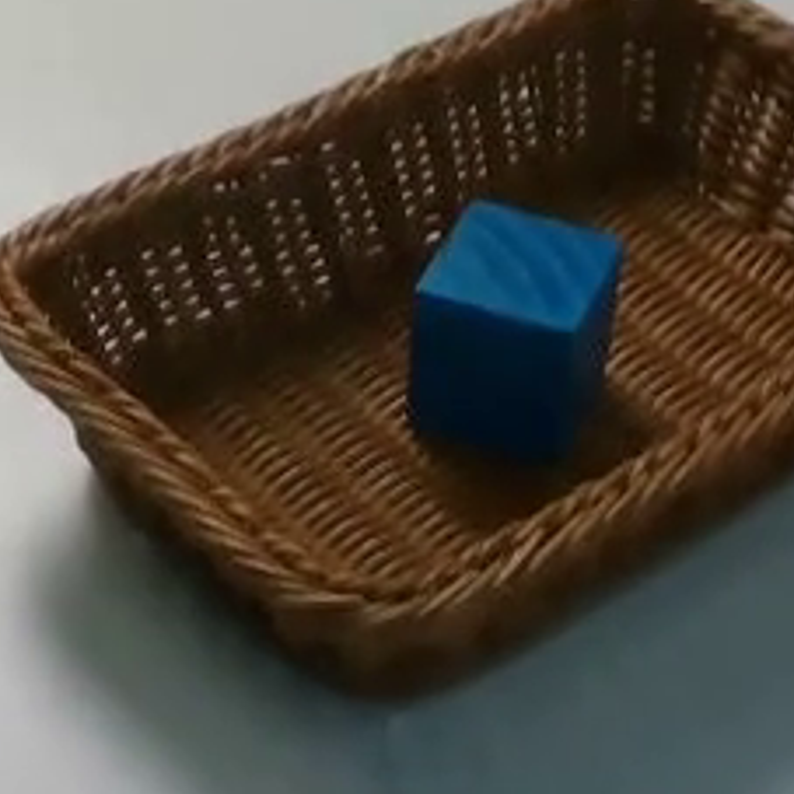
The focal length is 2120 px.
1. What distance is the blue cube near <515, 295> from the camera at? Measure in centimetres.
61.5 centimetres
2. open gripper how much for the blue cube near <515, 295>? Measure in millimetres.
58 millimetres
